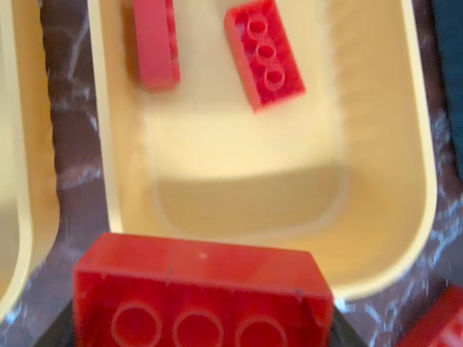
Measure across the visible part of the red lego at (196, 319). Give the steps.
Physical size ≈ 5.9 cm
Edge pixels: (73, 308), (328, 332)
Size in the image = √((328 - 73)² + (332 - 308)²) = 256 px
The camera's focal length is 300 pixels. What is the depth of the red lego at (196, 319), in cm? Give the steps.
Distance = focal length × physical size / size in the image = 300 × 5.9 / 256 = 6.9 cm
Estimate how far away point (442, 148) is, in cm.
22.3
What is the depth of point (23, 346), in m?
0.203
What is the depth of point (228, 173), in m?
0.211
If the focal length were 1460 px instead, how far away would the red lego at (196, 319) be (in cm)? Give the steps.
Distance = focal length × physical size / size in the image = 1460 × 5.9 / 256 = 33.6 cm
